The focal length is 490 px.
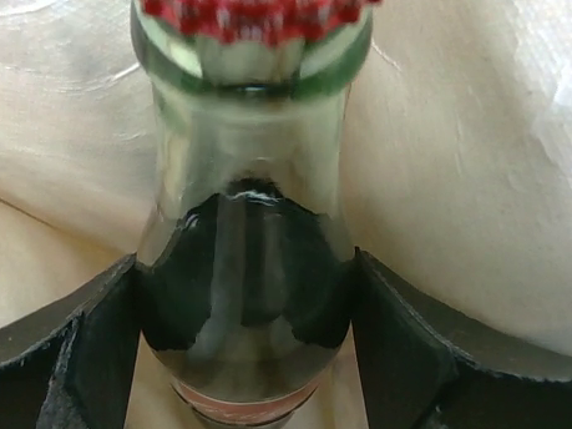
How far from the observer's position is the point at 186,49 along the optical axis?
7.6 centimetres

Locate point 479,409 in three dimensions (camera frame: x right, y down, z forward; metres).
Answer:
(0.025, 0.025, 0.065)

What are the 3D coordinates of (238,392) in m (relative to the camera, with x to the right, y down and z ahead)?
(-0.013, 0.046, 0.128)

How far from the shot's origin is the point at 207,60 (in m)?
0.077

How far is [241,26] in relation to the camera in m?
0.069

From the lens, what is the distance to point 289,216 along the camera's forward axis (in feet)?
0.357

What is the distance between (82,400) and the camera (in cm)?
9.1

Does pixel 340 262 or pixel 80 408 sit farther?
pixel 340 262

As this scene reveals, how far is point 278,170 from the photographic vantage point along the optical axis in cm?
9.8

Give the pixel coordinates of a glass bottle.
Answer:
(246, 265)

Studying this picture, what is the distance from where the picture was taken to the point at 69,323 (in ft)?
0.291

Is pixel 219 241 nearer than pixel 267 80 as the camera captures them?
No

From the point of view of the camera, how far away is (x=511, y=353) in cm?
7.7

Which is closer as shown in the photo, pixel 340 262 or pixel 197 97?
pixel 197 97

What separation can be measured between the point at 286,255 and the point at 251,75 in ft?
0.155

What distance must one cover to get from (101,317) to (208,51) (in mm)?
60

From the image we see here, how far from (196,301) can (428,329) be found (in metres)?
0.054
